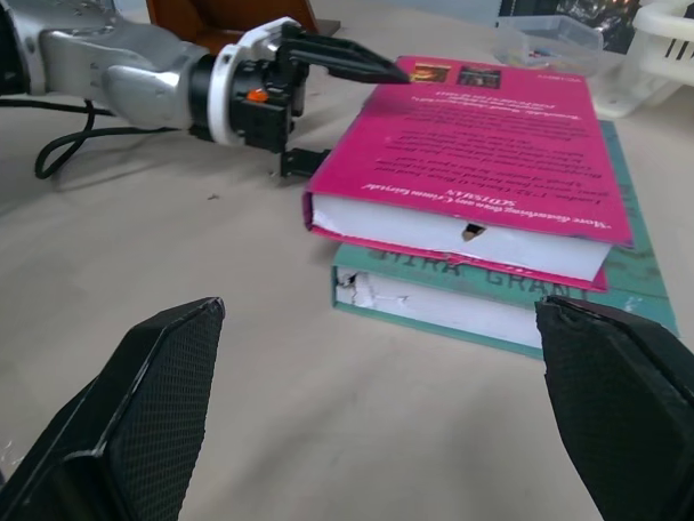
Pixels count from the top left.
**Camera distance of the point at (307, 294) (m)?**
0.261

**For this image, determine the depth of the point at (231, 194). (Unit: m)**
0.335

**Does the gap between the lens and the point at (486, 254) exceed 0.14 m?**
Yes.

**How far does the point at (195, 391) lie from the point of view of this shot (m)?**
0.084

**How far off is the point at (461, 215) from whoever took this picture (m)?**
0.217

